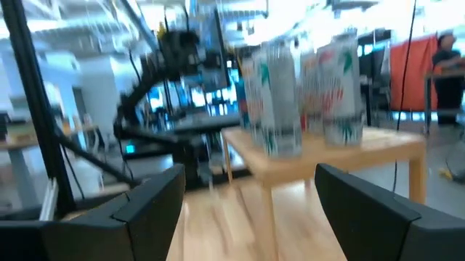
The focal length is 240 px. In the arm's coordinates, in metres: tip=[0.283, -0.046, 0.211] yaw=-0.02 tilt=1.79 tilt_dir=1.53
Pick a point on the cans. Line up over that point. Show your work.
Cans: pixel (276, 101)
Spot straight below the gripper: below the image
Error right in the image ≈ 0.055 m
Error up in the image ≈ 0.214 m
Image right, in the arm's axes = (cos(yaw), sin(yaw)) = (cos(-0.02), sin(-0.02)) = (1.000, -0.020)
Image up, in the arm's axes = (-sin(yaw), cos(yaw)) = (0.020, 1.000)
Move = error right · image right + error up · image up = 0.055 · (1.000, -0.020) + 0.214 · (0.020, 1.000) = (0.059, 0.213) m
Target = tip + move = (0.283, -0.046) + (0.059, 0.213) = (0.342, 0.167) m
Distance to move = √(0.059² + 0.213²) = 0.221 m
Lined up to begin with (within 0.02 m)? 0.221 ≥ 0.02, so no
